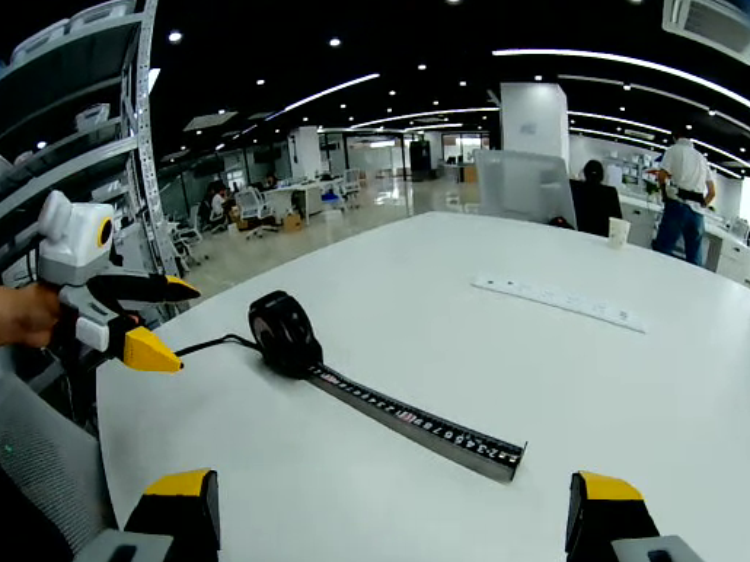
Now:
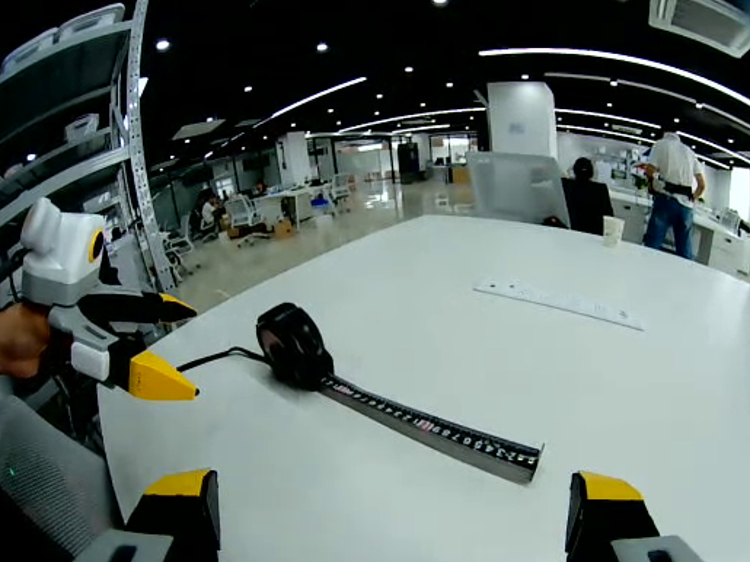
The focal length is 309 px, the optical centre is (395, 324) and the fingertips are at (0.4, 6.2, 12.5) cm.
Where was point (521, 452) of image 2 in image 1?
[503, 450]
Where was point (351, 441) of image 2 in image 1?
[339, 433]
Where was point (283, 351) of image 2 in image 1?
[272, 338]
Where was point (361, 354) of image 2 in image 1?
[352, 346]
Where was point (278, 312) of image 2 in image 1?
[270, 299]
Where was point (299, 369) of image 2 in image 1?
[285, 356]
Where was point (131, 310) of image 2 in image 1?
[137, 291]
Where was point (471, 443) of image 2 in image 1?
[452, 437]
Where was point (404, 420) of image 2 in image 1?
[387, 411]
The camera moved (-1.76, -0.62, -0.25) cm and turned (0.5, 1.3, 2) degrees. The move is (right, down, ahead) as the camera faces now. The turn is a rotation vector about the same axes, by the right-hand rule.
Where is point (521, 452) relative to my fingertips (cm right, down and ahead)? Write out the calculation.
Same point in image 1: (503, 450)
Lens distortion: too large to triangulate
Estimated depth ~ 21.1 cm
Right of the camera ~ 9.8 cm
Down from the camera ~ 10.0 cm
From the fingertips = (right, down, depth) - fingertips = (9.8, 10.0, 21.1) - (0.4, 6.2, 12.5) = (9.4, 3.8, 8.6) cm
Between the fingers? no
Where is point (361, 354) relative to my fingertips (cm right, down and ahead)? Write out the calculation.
Same point in image 1: (352, 346)
Lens distortion: small
With the camera's turn undone = (352, 346) rotated by (-0.5, -1.3, -2) degrees = (346, 350)
Disparity in x = 346 - 361 = -15 px
Pixels from centre = 346 - 395 = -49 px
Depth = (focal length * move right - pixels from centre * move ahead) / disparity = (309 * (-1.76) - (-49) * (-0.25)) / (-15) = (-543.84 - 12.25) / (-15) = -556.09 / (-15) = 37.1 cm
Right of the camera = (x - centre x) * depth / focal length = (361 - 395) * 37.1 / 309 = -4.1 cm
Down from the camera = (y - centre y) * depth / focal length = (354 - 324) * 37.1 / 309 = 3.6 cm
From the fingertips = (right, down, depth) - fingertips = (-4.1, 3.6, 37.1) - (0.4, 6.2, 12.5) = (-4.5, -2.6, 24.6) cm
Between the fingers? no
